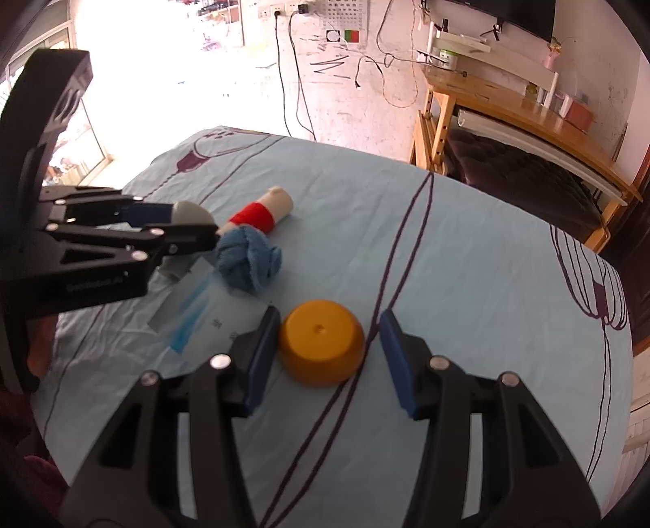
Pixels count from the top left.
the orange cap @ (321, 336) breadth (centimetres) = 3.6
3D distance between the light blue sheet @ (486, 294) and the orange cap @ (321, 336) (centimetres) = 10.8
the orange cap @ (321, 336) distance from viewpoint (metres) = 0.100
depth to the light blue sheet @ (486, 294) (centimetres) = 13.4
